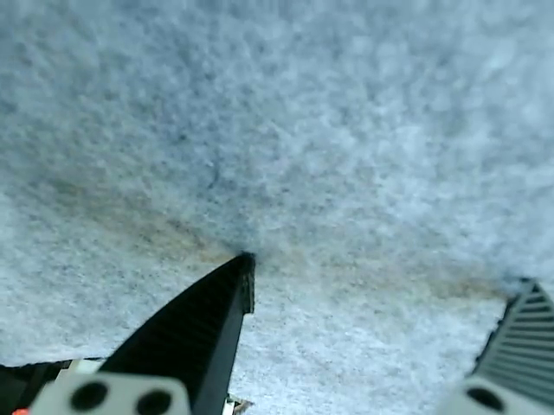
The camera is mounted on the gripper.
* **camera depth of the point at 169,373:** 3 inches
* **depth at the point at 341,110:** 3 inches
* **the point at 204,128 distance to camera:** 3 inches
